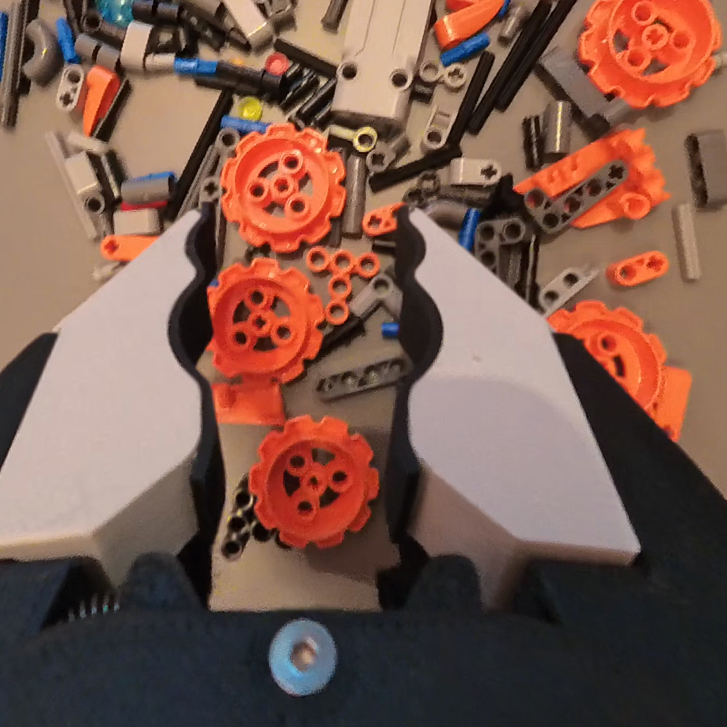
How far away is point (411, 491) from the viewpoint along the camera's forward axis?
2.98 inches

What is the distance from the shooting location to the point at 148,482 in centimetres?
6.9

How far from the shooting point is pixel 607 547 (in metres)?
0.069

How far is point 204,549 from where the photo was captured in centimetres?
19.5

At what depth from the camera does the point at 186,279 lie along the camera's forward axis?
100 mm

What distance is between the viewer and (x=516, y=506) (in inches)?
2.83

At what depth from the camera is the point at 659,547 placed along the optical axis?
7.0 centimetres

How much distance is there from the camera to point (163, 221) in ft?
0.577

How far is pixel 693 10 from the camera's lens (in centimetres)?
16.2
